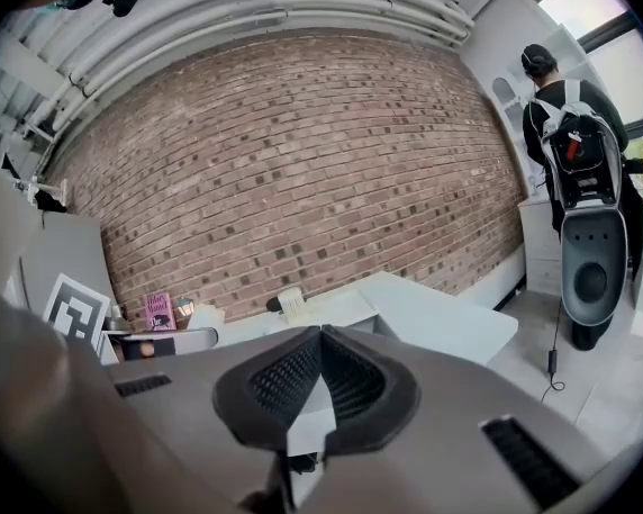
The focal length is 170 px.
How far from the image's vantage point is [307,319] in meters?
0.392

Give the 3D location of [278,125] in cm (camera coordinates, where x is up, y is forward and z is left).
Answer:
(64.4, 68.4, 21.4)

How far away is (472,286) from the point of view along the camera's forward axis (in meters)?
0.948

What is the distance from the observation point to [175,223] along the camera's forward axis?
0.656 metres

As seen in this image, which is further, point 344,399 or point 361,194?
point 361,194

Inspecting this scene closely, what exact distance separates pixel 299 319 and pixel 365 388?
33.5 centimetres

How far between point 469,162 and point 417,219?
715 mm

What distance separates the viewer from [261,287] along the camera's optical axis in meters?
0.745

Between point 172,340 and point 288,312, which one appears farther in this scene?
point 288,312

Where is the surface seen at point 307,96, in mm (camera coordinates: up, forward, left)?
(859, 688, 74)

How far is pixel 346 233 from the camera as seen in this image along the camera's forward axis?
0.780 m

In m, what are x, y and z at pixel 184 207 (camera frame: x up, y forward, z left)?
(0.225, 0.656, 0.649)

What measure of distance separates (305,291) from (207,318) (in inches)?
23.61

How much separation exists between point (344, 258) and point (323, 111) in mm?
769

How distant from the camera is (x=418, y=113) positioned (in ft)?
2.602

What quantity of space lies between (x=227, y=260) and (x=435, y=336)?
787 millimetres

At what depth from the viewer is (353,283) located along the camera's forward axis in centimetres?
76.4

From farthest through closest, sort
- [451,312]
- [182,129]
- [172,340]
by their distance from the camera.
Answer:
[182,129] → [451,312] → [172,340]

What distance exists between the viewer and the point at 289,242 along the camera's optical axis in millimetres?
745

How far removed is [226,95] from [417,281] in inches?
58.38

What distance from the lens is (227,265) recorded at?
0.713 meters

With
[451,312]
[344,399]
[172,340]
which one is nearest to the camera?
[344,399]
